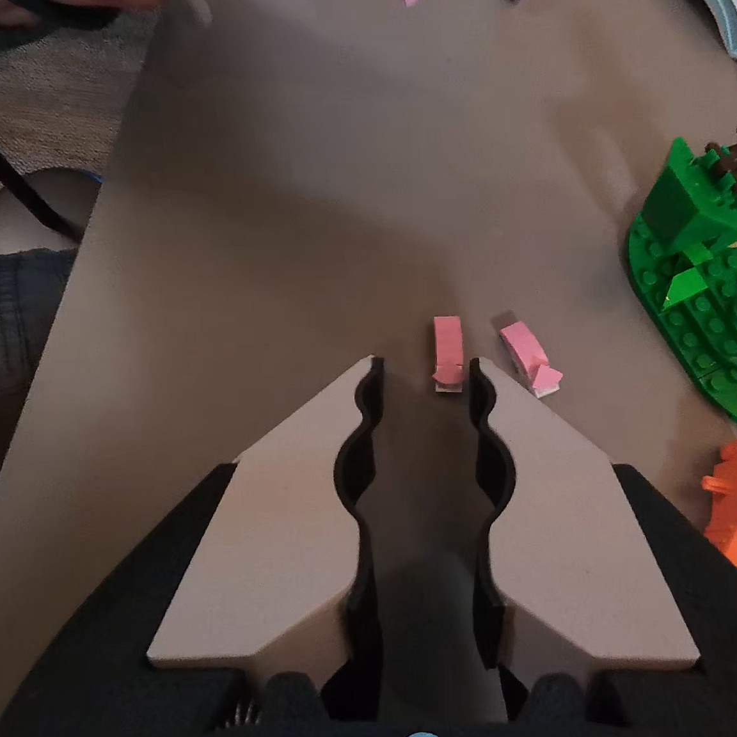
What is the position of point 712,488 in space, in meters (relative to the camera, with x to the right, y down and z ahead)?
(0.097, 0.034, 0.132)

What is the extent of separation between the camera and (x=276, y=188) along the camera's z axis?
0.606ft

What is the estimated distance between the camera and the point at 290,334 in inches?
6.45

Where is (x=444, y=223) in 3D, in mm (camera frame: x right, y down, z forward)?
(27, -49, 178)

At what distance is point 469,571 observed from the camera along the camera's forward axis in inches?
5.32

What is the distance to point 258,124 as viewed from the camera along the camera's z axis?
195mm

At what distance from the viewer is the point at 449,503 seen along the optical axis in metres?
0.143

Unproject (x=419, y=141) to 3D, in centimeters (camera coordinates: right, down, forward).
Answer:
(2.0, -8.1, 19.2)

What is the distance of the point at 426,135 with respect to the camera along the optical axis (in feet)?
0.632

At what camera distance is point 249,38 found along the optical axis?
211mm

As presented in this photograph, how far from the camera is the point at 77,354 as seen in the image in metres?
0.163

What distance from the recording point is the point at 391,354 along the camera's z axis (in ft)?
0.527

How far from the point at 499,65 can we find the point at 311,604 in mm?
210
